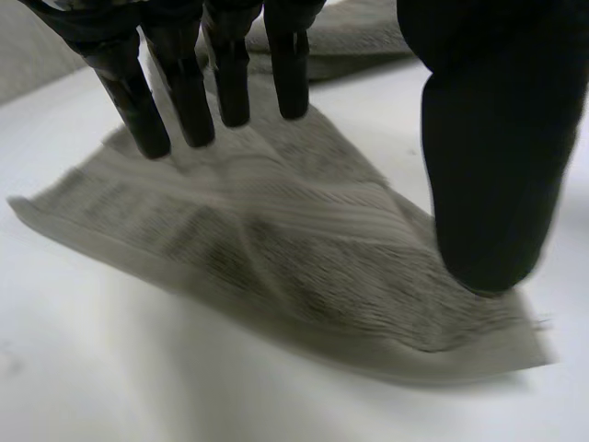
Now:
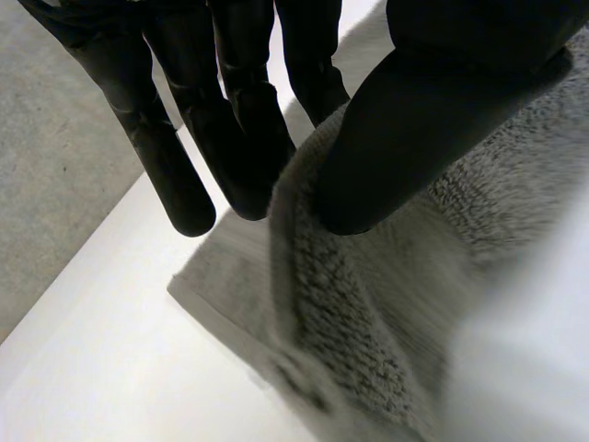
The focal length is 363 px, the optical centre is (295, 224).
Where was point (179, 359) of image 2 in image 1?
out of view
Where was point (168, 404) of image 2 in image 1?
out of view
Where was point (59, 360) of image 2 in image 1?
out of view
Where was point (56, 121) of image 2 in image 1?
out of view
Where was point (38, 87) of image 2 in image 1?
out of view
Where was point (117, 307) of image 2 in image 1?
out of view
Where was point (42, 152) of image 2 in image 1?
out of view
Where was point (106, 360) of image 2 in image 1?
out of view
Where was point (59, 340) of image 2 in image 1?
out of view
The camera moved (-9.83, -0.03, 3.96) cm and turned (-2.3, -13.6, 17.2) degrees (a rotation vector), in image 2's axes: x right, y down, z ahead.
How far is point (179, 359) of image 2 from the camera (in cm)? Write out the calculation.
Same point in image 1: out of view, so can't triangulate
Estimated depth ≈ 31.8 cm
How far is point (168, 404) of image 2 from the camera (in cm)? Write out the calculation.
Same point in image 1: out of view, so can't triangulate
Estimated depth ≈ 29.1 cm
